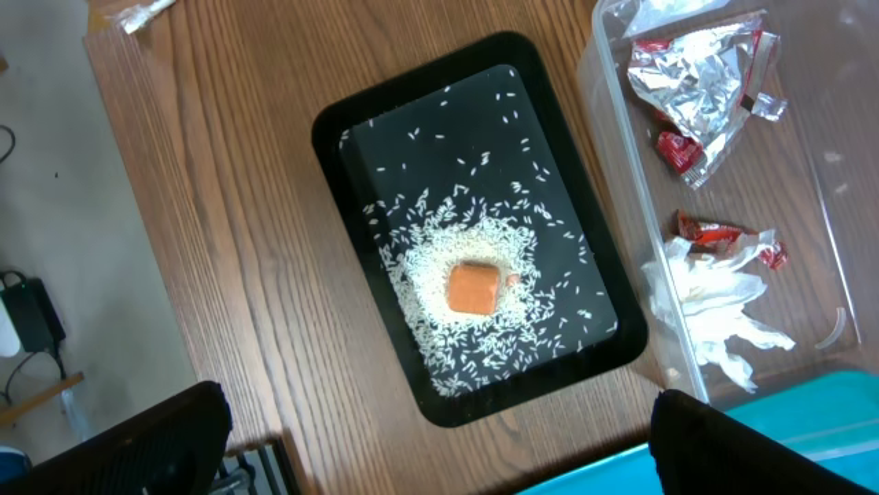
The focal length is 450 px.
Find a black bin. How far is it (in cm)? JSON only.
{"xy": [324, 138], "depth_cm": 37.8}
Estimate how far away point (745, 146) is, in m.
0.36
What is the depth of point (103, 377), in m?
1.29
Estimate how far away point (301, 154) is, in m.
0.39
